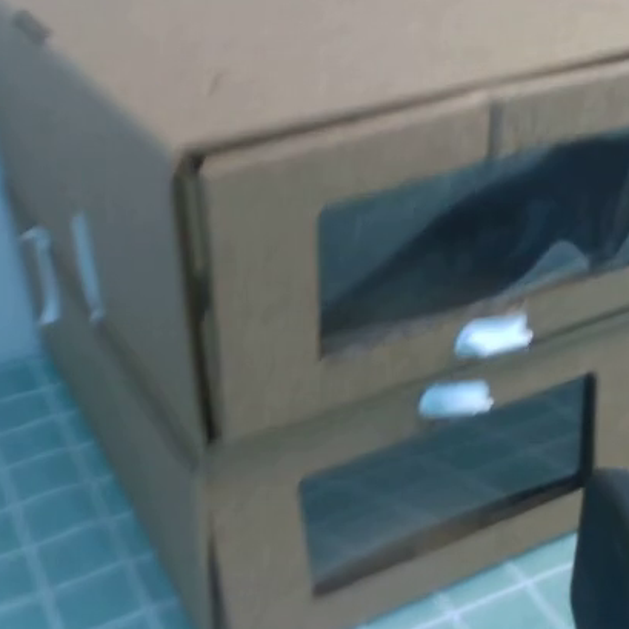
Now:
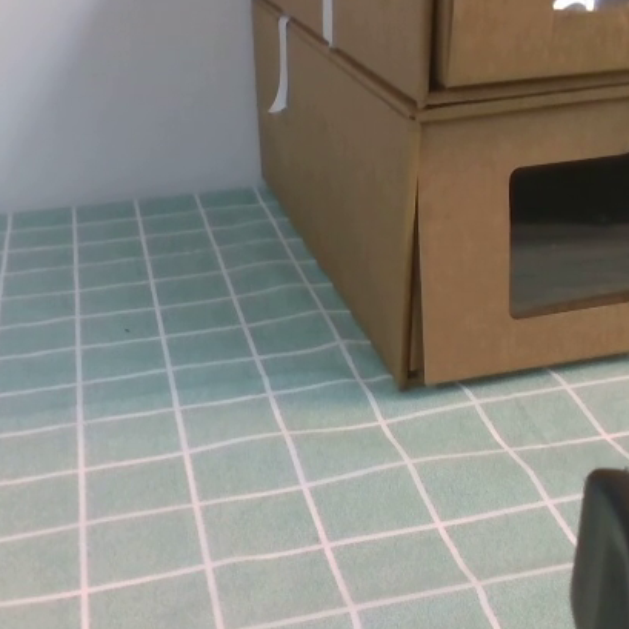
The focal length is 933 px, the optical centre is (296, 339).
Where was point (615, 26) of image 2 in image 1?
[379, 362]
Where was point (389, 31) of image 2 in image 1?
[159, 364]
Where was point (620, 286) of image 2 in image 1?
[411, 537]
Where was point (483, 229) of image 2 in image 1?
[278, 537]
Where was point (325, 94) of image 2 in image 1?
[99, 351]
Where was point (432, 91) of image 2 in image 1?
[212, 443]
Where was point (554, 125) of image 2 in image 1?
[333, 438]
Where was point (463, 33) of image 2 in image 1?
[235, 399]
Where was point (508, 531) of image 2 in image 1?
out of view
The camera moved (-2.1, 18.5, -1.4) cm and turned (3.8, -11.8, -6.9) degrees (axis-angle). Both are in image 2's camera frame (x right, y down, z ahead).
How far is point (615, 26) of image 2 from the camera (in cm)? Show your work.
Match in image 1: (379, 362)
Lens distortion: small
Without the rotation = (379, 362) rotated by (-3.8, 11.8, 6.9) degrees = (572, 449)
Shift in y = 449 − 26 = 423 px
Pixels from centre = 449 − 339 = 110 px
Depth = (focal length × move down − pixels from centre × move ahead) / shift = (933 × 18.5 − 110 × (-1.4)) / 423 = (17260.5 − (-154)) / 423 = 17414.5 / 423 = 41.2 cm
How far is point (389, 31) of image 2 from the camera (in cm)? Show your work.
Match in image 1: (159, 364)
Lens distortion: small
Without the rotation = (159, 364) rotated by (-3.8, 11.8, 6.9) degrees = (346, 421)
Shift in y = 421 − 31 = 390 px
Pixels from centre = 421 − 339 = 82 px
Depth = (focal length × move down − pixels from centre × move ahead) / shift = (933 × 18.5 − 82 × (-1.4)) / 390 = (17260.5 − (-114.8)) / 390 = 17375.3 / 390 = 44.6 cm
